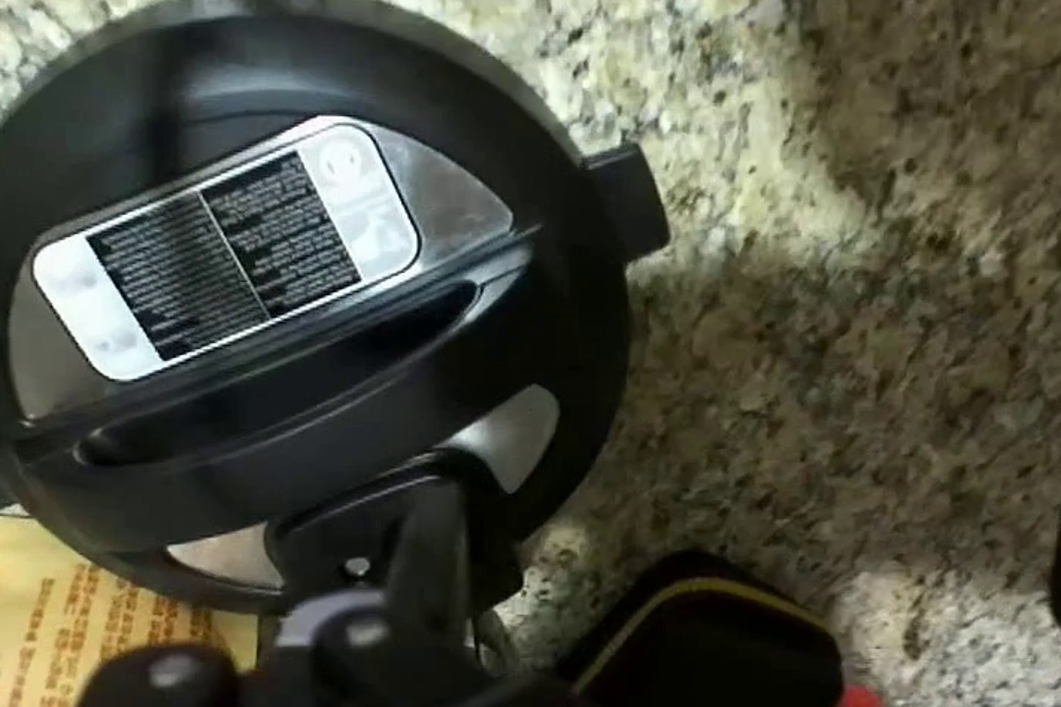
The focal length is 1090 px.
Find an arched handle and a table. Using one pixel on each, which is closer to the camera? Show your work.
Arched handle: at (315, 473), depth ≈ 31.4 cm
Table: at (794, 76), depth ≈ 36.5 cm
Comparison: 31.4 < 36.5
Answer: arched handle
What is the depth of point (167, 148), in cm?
30.0
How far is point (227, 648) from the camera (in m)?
0.414
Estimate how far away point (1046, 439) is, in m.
0.466
